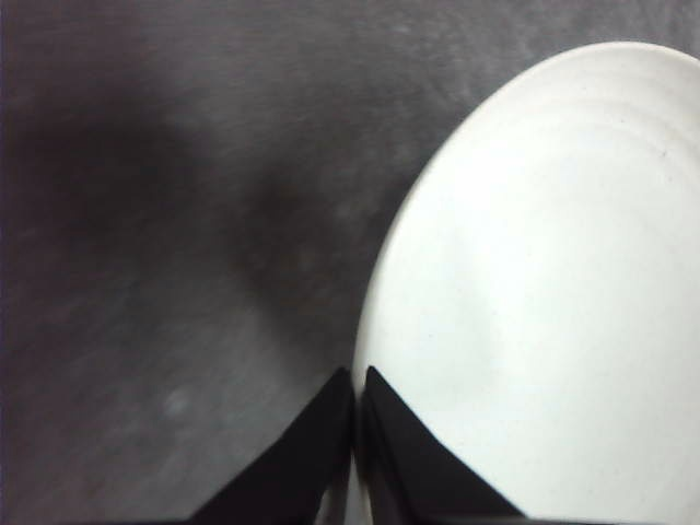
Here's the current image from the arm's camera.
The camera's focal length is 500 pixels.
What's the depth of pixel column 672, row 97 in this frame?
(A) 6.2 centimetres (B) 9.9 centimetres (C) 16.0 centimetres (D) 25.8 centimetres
(C)
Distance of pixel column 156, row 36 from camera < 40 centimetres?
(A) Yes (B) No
(A)
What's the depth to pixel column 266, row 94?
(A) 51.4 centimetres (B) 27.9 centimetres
(B)
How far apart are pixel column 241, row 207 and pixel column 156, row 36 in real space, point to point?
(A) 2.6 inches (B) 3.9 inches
(B)
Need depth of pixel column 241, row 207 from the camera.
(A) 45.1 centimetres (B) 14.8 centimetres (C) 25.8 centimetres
(C)
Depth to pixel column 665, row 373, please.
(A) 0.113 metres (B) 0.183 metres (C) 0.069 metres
(B)
